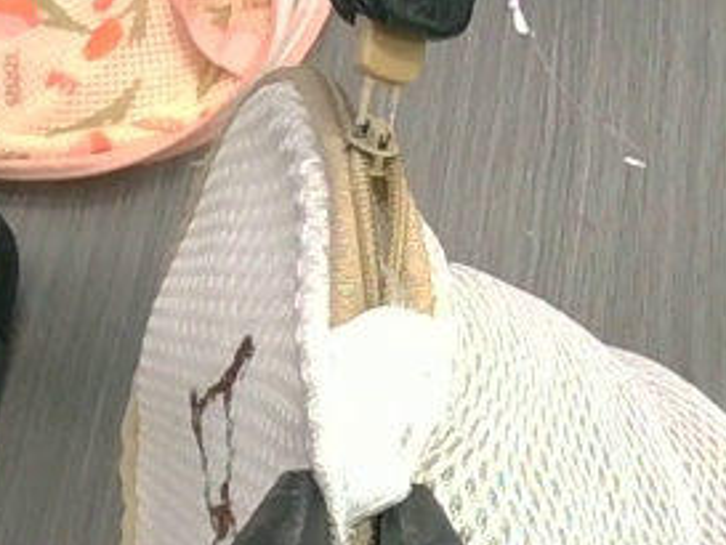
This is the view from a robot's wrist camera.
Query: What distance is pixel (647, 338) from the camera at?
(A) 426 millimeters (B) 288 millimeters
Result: A
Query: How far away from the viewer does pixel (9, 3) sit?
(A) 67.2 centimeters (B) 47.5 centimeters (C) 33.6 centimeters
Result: B
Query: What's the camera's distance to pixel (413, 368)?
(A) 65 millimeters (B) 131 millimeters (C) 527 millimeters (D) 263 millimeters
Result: B
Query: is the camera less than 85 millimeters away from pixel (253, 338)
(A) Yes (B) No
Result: B
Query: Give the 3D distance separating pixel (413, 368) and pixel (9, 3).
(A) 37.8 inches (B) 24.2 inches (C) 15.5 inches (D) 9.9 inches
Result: C
